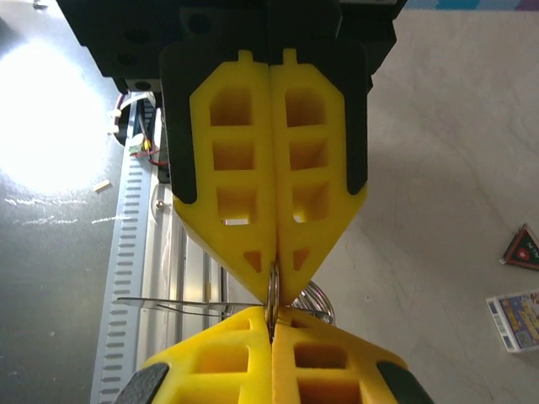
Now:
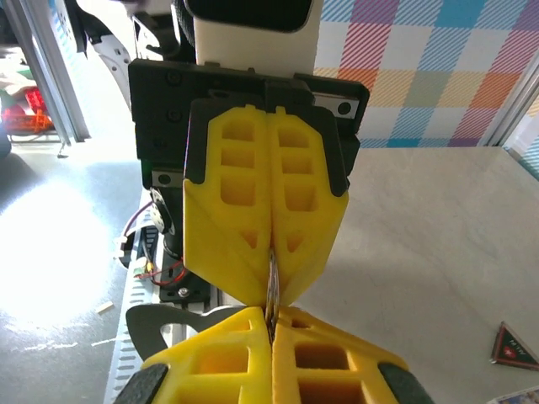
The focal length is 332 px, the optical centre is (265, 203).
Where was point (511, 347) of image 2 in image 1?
[527, 249]
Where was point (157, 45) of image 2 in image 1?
out of view
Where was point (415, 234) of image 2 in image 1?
[449, 122]
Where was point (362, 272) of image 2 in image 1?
[380, 162]
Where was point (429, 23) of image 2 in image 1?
out of view
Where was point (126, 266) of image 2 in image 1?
[122, 143]
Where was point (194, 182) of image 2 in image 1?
moved
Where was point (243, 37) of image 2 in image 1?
out of view
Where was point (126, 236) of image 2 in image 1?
[120, 109]
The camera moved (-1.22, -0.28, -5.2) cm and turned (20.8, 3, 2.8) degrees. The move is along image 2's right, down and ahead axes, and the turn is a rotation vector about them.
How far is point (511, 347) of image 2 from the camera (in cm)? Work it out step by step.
Same point in image 1: (527, 249)
Lens distortion: small
Corrected for the turn = (527, 249) rotated by (-20.8, -3, -2.8) degrees = (533, 365)
Parallax in x = 533 − 511 = 22 px
Pixels from centre = 533 − 265 = 268 px
Depth = (focal length × move right − pixels from centre × move ahead) ÷ parallax = (332 × (-1.22) − 268 × (-5.2)) ÷ 22 = (-405.04 − (-1393.6)) ÷ 22 = 988.56 ÷ 22 = 44.9 cm
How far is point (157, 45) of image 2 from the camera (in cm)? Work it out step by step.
Same point in image 1: out of view, so can't triangulate
Estimated depth ≈ 25.7 cm
